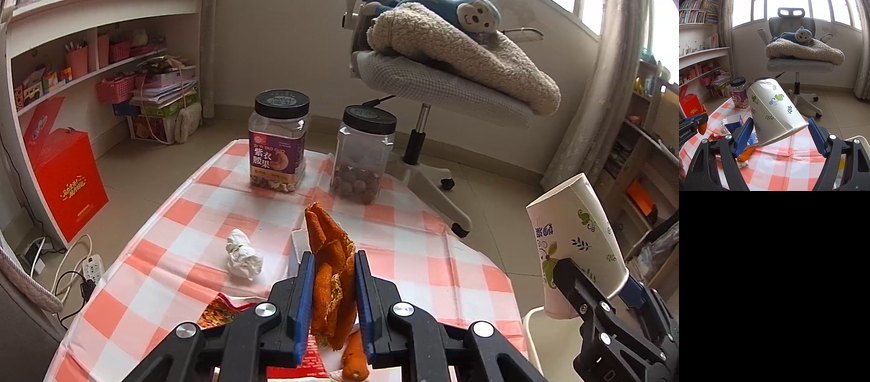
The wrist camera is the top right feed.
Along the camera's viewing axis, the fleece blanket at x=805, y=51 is 46 centimetres out.
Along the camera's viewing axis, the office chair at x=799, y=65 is 47 centimetres out.
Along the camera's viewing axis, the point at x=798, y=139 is 31 centimetres out.
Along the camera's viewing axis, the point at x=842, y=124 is 62 centimetres out.
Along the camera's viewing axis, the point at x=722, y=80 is 116 centimetres out.
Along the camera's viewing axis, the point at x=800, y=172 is 19 centimetres out.
